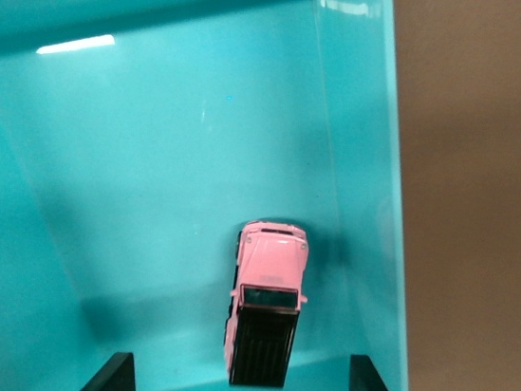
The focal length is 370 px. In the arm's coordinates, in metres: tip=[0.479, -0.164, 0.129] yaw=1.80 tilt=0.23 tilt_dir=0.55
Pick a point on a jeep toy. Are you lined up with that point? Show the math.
Jeep toy: at (266, 302)
Spot straight below the gripper: (241, 262)
Offset right in the image: about 0.016 m
Offset up in the image: about -0.024 m
Image right, in the arm's axes = (cos(yaw), sin(yaw)) = (cos(1.80), sin(1.80)) = (-0.227, 0.974)
Image up, in the arm's axes = (-sin(yaw), cos(yaw)) = (-0.974, -0.227)
Move = offset right * image right + offset up * image up = 0.016 * (-0.227, 0.974) + (-0.024) * (-0.974, -0.227) = (0.020, 0.021) m
Target = tip + move = (0.479, -0.164) + (0.020, 0.021) = (0.499, -0.143) m
Length of the move = sqrt(0.020^2 + 0.021^2) = 0.029 m
Lined up (within 0.02 m)? 0.029 >= 0.02, so no
